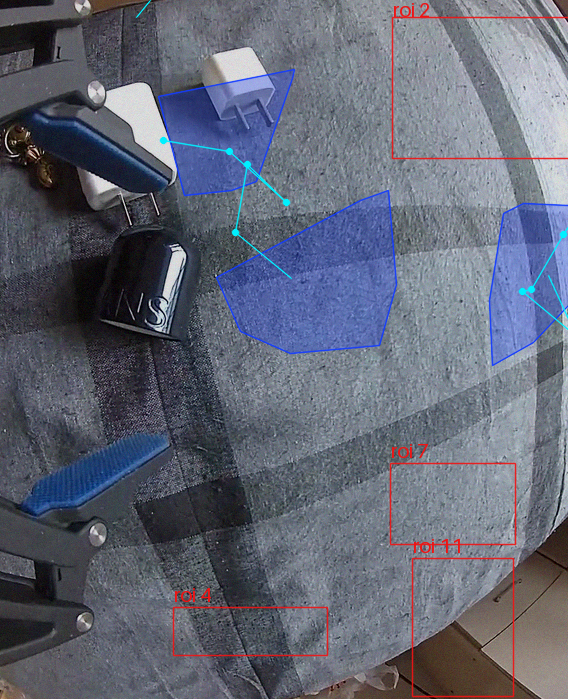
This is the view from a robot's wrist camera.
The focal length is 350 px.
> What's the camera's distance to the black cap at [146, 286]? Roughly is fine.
The black cap at [146, 286] sits about 0.11 m away.
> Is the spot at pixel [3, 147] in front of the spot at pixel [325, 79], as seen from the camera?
Yes
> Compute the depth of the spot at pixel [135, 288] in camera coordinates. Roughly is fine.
0.11 m from the camera.
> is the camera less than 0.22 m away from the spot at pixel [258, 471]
Yes
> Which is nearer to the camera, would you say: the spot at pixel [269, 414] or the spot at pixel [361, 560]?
The spot at pixel [269, 414] is closest.
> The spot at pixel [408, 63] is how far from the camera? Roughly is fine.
0.17 m.
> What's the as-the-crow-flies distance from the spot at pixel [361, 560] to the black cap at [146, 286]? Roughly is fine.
0.20 m
